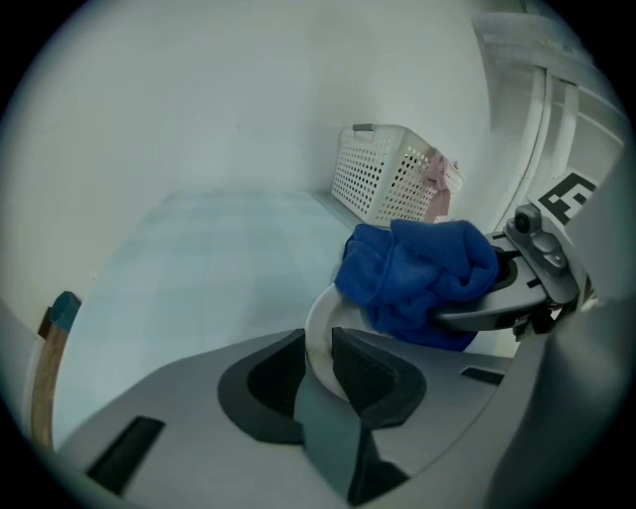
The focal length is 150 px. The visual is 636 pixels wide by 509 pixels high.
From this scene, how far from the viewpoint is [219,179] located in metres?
0.344

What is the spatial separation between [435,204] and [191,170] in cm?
63.4

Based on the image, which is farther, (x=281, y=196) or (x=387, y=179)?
(x=281, y=196)

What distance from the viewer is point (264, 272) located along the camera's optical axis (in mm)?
162

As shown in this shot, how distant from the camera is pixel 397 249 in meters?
0.115

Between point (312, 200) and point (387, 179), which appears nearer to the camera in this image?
point (387, 179)

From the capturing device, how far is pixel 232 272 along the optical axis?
151 mm

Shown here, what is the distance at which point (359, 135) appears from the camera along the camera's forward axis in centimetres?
30.5

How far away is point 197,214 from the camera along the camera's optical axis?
0.226m

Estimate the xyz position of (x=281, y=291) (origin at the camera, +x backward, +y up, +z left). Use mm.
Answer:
(-148, -37, 37)

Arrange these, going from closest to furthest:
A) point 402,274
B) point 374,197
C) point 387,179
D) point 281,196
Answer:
point 402,274
point 387,179
point 374,197
point 281,196

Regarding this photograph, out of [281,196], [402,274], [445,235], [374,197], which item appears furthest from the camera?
[281,196]

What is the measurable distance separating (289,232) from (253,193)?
204 mm

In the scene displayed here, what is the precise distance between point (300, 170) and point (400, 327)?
45.0 centimetres

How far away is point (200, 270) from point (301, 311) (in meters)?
0.120

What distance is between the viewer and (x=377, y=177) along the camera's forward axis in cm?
29.2

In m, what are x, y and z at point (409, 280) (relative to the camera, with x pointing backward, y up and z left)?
(-0.099, -0.019, -0.067)

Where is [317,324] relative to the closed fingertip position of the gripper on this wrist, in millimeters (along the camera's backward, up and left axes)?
(-11, -6, 9)

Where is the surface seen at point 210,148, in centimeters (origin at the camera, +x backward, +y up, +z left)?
(-28.5, 27.2, 27.6)

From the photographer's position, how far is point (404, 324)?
0.359 ft

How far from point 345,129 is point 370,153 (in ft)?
0.479

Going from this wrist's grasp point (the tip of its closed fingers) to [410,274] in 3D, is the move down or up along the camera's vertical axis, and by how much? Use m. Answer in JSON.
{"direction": "up", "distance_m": 0.039}

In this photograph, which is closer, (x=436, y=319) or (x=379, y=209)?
(x=436, y=319)

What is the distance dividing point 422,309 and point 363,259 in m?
0.067

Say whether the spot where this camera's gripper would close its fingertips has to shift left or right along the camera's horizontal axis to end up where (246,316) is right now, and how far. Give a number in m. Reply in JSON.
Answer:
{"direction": "left", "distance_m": 0.070}

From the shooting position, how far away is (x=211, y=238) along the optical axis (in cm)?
18.7

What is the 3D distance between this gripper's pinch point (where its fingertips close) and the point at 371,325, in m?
0.053
